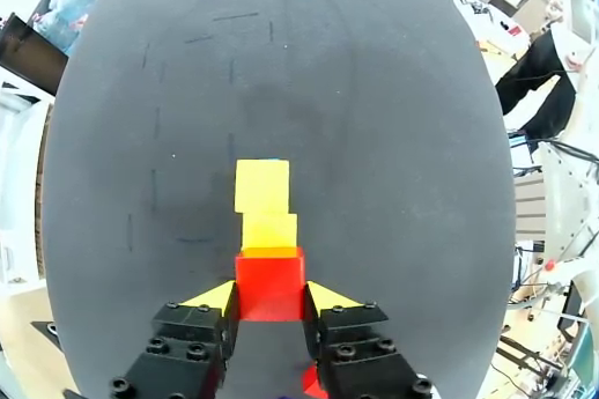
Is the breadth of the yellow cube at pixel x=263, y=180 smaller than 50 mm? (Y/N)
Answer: Y
